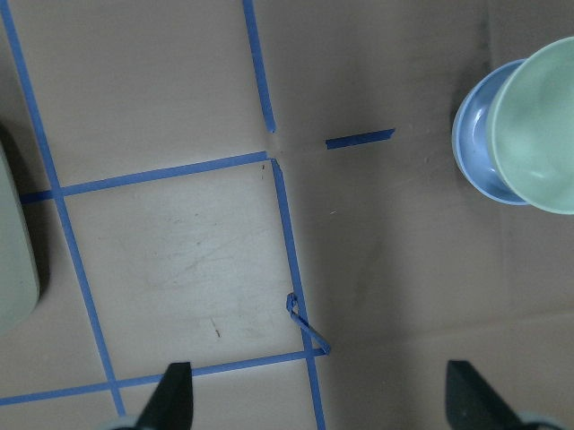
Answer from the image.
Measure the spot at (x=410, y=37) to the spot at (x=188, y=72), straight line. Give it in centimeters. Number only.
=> 22.9
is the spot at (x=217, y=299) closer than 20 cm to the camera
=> Nope
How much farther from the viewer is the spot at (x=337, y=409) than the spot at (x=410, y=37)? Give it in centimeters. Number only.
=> 8.9
